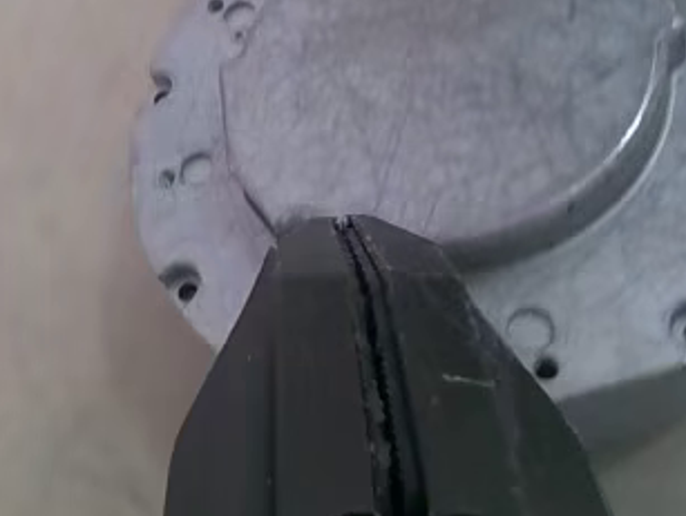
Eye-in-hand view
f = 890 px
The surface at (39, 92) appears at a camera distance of 20.0 centimetres.
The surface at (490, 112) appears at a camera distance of 11.4 centimetres.
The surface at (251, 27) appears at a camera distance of 13.6 centimetres.
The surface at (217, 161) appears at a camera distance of 12.7 centimetres.
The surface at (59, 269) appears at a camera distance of 17.5 centimetres.
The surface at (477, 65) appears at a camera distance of 11.8 centimetres.
